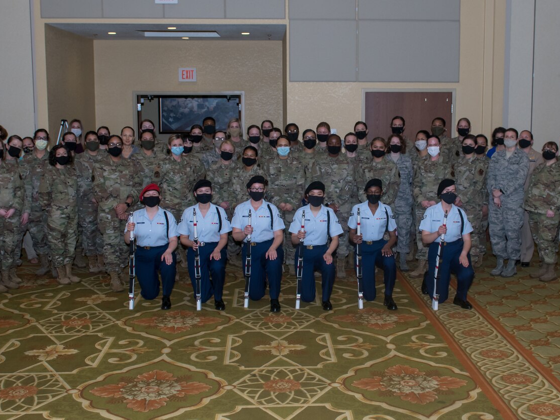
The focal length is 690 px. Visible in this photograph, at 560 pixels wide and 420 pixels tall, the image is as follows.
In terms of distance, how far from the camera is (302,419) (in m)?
4.44

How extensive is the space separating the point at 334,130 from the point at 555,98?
3.50 metres

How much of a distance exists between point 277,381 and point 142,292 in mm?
2692

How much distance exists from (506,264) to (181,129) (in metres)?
6.75

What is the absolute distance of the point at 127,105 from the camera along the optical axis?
13.2 meters

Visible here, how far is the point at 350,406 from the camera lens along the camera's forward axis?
15.2ft

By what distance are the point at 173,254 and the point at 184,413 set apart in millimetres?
2970

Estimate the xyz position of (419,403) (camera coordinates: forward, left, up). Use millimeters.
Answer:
(4689, -941, -1308)

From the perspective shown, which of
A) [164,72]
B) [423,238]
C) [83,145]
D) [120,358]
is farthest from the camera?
[164,72]

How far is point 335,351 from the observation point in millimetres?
5700

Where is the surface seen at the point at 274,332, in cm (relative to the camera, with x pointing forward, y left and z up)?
(621, 5, -110)

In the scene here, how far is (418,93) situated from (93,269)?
19.5 ft

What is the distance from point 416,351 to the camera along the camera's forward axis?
5.72 metres

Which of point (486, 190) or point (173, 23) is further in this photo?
point (173, 23)

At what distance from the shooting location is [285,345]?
5841 mm

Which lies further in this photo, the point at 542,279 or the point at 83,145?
the point at 83,145

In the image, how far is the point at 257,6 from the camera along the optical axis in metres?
10.9

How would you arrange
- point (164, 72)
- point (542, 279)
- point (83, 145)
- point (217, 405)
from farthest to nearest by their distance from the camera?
point (164, 72), point (83, 145), point (542, 279), point (217, 405)

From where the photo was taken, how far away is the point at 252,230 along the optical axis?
6.99 metres

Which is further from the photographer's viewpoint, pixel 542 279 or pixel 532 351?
pixel 542 279

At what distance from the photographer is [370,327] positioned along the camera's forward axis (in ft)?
20.9

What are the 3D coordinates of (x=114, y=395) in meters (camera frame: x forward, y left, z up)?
(4.84, 1.16, -1.30)

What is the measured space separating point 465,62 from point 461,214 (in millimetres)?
5022
